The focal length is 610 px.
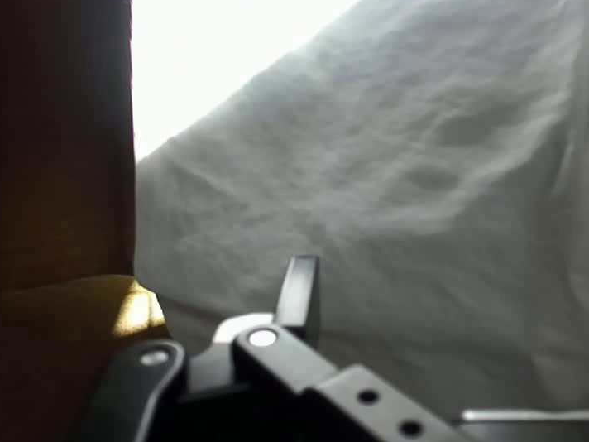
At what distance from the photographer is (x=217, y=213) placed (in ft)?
0.78

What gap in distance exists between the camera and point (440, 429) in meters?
0.08

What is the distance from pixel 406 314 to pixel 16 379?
23.16 inches

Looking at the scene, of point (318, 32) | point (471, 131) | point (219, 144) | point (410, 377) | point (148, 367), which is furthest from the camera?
point (219, 144)

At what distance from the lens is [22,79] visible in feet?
2.76

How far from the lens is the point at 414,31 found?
0.621 feet

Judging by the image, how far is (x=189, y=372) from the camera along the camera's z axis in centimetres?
11.6

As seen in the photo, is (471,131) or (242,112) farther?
(242,112)

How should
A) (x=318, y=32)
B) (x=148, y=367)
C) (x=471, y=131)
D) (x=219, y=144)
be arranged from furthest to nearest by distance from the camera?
(x=219, y=144) > (x=318, y=32) > (x=471, y=131) > (x=148, y=367)

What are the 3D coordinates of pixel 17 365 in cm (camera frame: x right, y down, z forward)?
(-29.0, 15.3, 68.3)

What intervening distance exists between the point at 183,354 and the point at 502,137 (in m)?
0.10

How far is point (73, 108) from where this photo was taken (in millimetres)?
881

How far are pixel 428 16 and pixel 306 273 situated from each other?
0.10 m

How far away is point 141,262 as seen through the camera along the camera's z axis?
0.27 m

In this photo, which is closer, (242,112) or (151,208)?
(242,112)

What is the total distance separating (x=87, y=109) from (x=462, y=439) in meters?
0.89

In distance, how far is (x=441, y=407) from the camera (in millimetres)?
187

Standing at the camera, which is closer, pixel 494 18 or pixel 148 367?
pixel 148 367

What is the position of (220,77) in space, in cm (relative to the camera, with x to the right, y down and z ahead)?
(-2.8, -5.6, 24.2)

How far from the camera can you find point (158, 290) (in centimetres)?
26.1

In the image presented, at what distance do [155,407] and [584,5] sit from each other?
141mm

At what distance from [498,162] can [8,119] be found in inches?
32.09

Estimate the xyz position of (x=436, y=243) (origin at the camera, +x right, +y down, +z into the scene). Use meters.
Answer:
(0.041, 0.007, 0.174)
